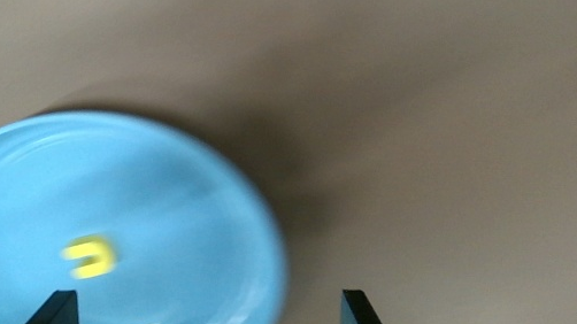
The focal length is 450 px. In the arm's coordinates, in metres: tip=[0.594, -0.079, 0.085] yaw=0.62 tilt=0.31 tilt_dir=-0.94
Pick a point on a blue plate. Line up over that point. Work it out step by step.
Blue plate: pixel (201, 195)
Going straight down, the gripper lands at: (218, 192)
Gap right in the picture ~ -0.009 m
Gap up in the picture ~ -0.004 m
Picture right, in the arm's axes = (cos(yaw), sin(yaw)) = (cos(0.62), sin(0.62)) = (0.814, 0.581)
Picture up, in the arm's axes = (-sin(yaw), cos(yaw)) = (-0.581, 0.814)
Move = gap right * picture right + gap up * picture up = -0.009 * (0.814, 0.581) + (-0.004) * (-0.581, 0.814) = (-0.005, -0.008) m
Target = tip + move = (0.594, -0.079) + (-0.005, -0.008) = (0.589, -0.087) m
Distance to move = sqrt((-0.005)**2 + (-0.008)**2) = 0.009 m
Already lined up (within 0.02 m)? 0.009 < 0.02, so yes
